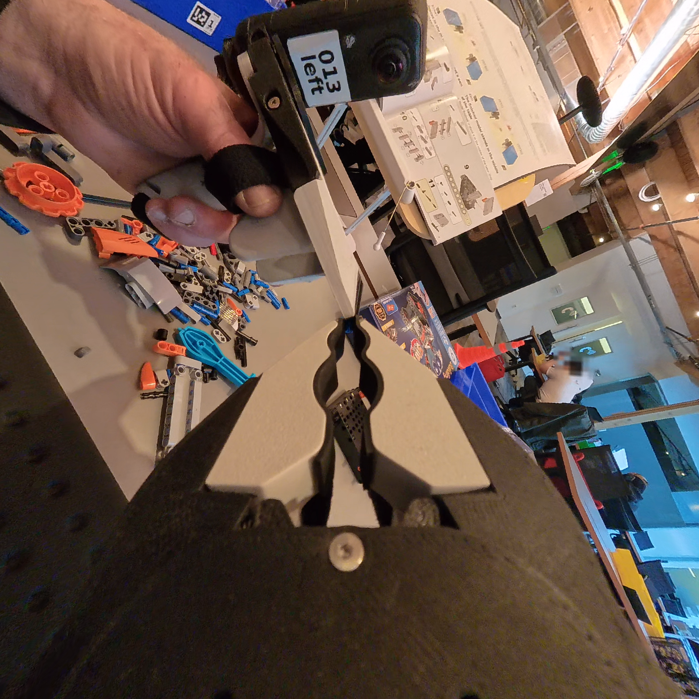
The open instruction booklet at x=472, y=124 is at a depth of 43 cm.
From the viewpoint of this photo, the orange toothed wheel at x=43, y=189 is 21 cm away.
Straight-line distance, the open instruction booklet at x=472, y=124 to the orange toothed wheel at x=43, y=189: 50 cm.
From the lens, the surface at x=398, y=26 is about 16 cm away.
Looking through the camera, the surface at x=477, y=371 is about 66 cm away.
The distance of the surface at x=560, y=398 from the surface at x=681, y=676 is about 221 cm.
